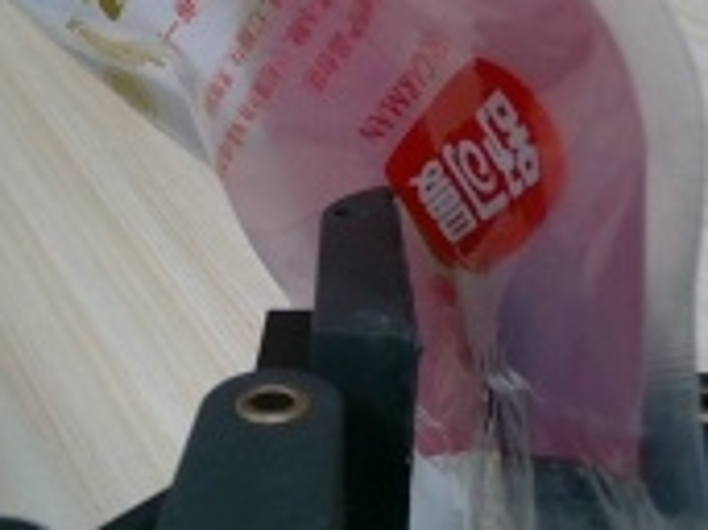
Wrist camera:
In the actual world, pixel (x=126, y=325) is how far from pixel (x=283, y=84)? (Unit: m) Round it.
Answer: 0.21 m
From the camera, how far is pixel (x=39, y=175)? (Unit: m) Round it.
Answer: 0.35 m
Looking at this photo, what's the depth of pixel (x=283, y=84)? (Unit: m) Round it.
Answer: 0.12 m
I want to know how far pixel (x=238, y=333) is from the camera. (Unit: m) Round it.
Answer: 0.30 m
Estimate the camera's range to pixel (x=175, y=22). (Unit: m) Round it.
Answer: 0.15 m
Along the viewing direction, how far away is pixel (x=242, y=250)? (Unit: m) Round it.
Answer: 0.32 m
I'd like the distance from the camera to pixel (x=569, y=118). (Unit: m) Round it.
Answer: 0.07 m
